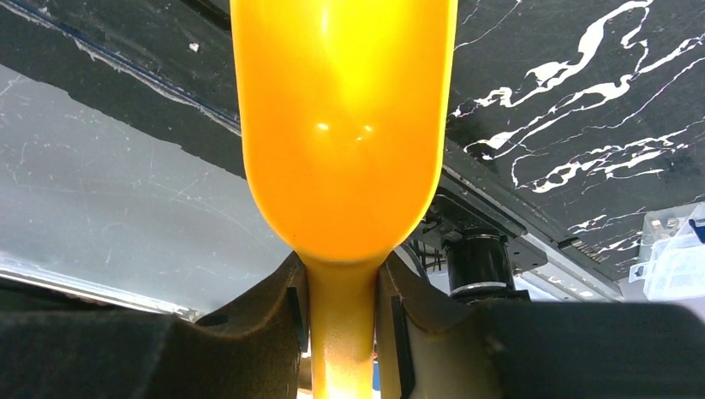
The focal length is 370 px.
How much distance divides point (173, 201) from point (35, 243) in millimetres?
239

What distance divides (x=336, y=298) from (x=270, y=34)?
0.263 ft

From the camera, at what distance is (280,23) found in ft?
0.350

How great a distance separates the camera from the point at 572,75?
0.237 m

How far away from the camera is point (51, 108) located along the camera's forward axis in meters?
0.270

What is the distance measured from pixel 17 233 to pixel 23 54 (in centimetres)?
30.2

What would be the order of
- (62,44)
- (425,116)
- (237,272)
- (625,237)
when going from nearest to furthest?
(425,116) < (62,44) < (625,237) < (237,272)

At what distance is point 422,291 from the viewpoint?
0.301 feet

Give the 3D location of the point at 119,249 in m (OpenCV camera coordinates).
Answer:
(-0.289, 0.062, 0.454)

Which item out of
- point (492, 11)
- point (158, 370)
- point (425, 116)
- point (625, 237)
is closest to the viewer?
point (158, 370)

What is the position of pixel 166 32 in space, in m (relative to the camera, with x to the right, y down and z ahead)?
(-0.114, -0.102, 0.225)

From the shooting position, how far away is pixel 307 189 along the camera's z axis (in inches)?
4.52

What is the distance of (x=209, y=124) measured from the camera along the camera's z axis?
27.9 centimetres

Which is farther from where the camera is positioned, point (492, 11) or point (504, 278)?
point (504, 278)

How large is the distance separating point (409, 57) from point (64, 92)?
26.9 cm

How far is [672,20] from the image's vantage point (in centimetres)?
20.6

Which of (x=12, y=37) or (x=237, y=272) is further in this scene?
(x=237, y=272)

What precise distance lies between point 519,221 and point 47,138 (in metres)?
0.433

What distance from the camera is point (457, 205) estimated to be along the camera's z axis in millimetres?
359

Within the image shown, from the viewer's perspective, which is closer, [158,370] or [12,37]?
[158,370]

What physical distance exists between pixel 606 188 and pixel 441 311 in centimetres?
32.7

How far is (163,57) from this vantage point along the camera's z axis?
0.238m

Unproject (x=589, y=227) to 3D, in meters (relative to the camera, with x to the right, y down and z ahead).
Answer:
(0.243, 0.029, 0.380)
